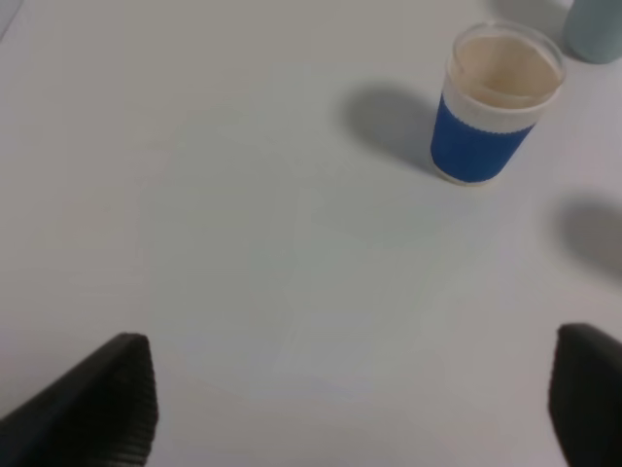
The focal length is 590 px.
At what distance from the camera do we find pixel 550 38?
1.714 ft

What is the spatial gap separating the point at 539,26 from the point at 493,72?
0.631 feet

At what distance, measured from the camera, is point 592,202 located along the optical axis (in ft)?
1.395

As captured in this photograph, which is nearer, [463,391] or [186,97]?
[463,391]

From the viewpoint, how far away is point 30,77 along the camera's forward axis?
18.68 inches

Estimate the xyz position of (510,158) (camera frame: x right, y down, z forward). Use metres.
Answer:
(0.150, -0.054, 0.444)

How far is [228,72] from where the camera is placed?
48.6 centimetres

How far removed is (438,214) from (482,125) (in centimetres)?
7.5

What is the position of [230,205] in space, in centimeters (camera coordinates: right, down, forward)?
(-5.5, -1.7, 40.8)

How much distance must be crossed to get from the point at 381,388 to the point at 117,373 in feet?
0.821

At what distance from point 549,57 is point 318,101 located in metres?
0.175

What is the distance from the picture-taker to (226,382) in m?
0.329

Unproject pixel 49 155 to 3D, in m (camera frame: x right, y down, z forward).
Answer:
(-0.187, -0.054, 0.427)

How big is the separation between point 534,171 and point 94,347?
1.064 feet

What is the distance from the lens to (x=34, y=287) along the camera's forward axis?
35.9 centimetres

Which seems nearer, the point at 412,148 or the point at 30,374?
the point at 30,374

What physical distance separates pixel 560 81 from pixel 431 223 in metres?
0.119

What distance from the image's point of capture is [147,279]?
368 mm

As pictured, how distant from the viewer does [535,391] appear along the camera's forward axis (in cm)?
33.9

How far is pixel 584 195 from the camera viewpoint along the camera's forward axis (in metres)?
0.429
